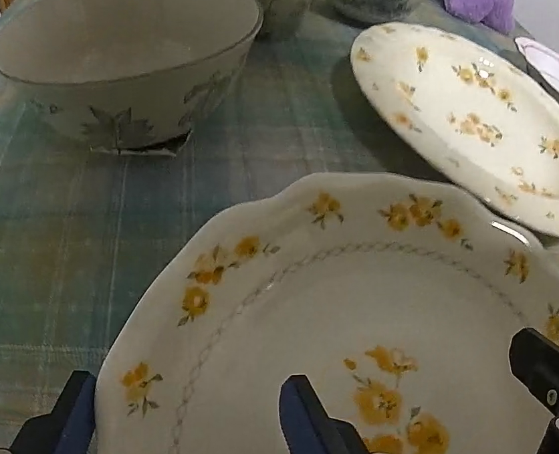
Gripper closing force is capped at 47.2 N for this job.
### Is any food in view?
No, none visible.

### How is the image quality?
The image is somewhat soft and grainy, with fairly dim lighting.

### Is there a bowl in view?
Yes, a bowl is at the upper left.

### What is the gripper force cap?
The gripper's closing force is capped at 47.2 N.

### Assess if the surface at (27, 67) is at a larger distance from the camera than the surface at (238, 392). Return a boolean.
true

